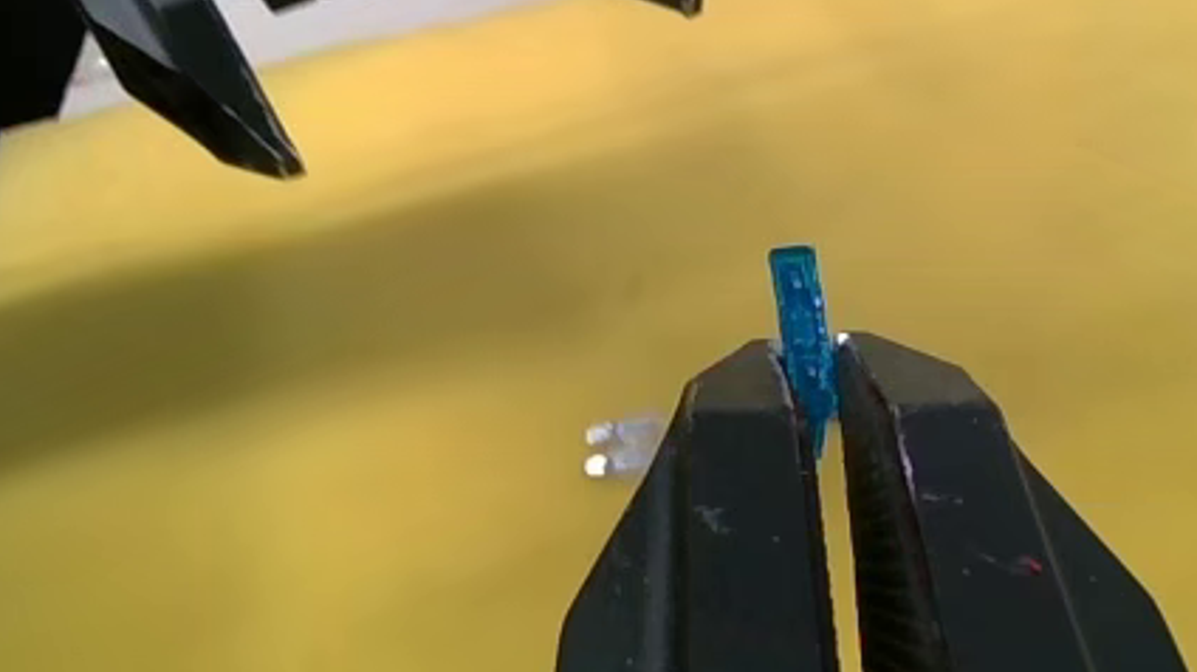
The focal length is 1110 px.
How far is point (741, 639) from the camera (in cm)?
6.1
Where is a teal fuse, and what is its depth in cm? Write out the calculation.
Pixel: (797, 328)
Edges: (794, 248), (823, 440)
Span in the image = √((823 − 794)² + (440 − 248)²) = 194 px
Actual span ≈ 1.9 cm
Depth = focal length × actual span ÷ span in the image = 1110 × 1.9 ÷ 194 = 10.9 cm
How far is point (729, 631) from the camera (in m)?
0.06
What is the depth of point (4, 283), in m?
0.36
